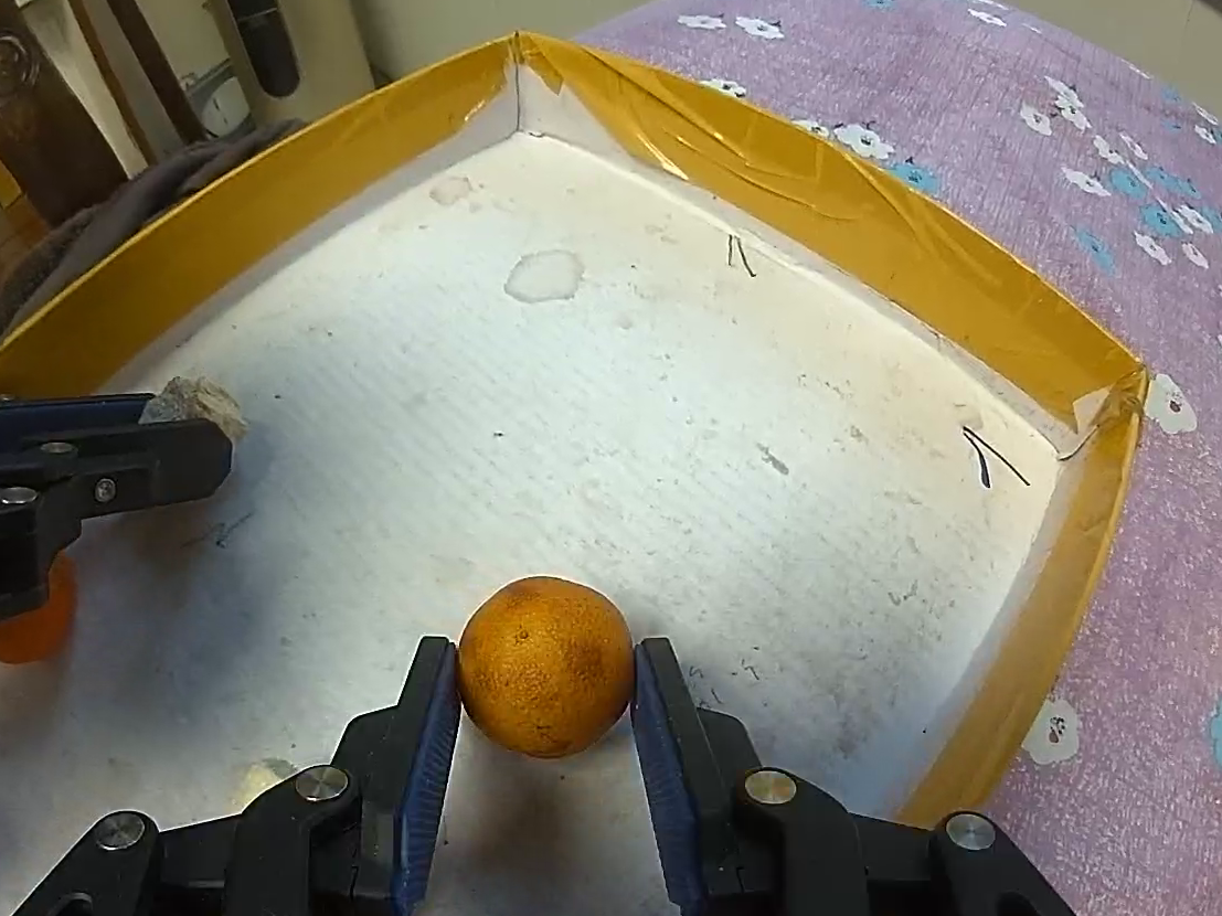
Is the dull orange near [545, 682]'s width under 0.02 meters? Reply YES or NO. NO
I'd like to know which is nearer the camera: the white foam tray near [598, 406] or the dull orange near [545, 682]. dull orange
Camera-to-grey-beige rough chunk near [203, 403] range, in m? 0.155
